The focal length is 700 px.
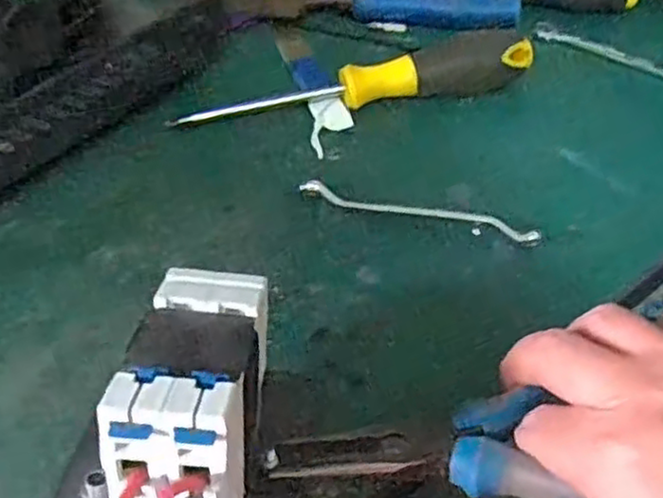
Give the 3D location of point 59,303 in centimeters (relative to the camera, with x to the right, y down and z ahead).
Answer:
(-12.1, 2.4, 31.8)

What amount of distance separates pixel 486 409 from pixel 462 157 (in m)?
0.17

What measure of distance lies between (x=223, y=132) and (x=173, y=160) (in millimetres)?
33

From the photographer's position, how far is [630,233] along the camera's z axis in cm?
35.1

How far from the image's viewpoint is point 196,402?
195mm

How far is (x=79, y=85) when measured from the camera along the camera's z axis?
1.218 feet

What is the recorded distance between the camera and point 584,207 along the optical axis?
0.36m

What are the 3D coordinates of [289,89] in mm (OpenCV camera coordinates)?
(-24, -92, 411)

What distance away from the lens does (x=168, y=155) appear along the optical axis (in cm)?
37.7

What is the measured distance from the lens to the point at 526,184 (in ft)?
1.21

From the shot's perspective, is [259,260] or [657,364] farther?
[259,260]

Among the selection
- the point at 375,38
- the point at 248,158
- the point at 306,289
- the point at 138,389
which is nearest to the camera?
the point at 138,389

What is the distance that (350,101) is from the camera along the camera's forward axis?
391mm

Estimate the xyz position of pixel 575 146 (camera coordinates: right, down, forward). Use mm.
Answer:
(137, -58, 389)

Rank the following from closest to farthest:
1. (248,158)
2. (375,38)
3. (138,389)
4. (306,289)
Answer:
(138,389), (306,289), (248,158), (375,38)

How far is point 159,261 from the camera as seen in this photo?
13.12 inches

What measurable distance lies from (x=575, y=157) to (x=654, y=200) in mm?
48

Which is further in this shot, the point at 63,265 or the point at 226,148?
the point at 226,148

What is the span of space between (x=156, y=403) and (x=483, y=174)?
23.7 cm

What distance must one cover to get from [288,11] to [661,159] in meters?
0.24

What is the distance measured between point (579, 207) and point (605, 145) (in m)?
0.05

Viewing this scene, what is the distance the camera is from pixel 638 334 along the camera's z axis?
229mm

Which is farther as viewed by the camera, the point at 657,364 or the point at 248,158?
the point at 248,158
